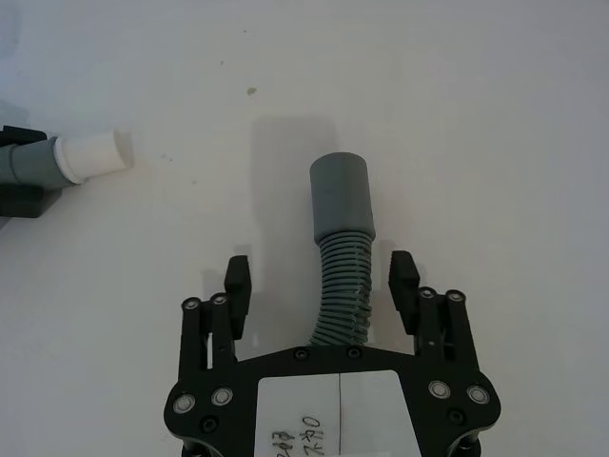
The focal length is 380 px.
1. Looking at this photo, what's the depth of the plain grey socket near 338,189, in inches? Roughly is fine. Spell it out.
seven inches
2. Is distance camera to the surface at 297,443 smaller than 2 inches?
no
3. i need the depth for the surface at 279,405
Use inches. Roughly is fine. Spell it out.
four inches
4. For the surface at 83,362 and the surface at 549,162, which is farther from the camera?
the surface at 549,162
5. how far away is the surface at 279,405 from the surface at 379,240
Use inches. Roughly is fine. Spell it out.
five inches
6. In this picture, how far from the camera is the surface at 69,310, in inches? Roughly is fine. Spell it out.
eight inches
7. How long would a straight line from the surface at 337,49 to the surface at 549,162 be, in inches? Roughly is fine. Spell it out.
six inches
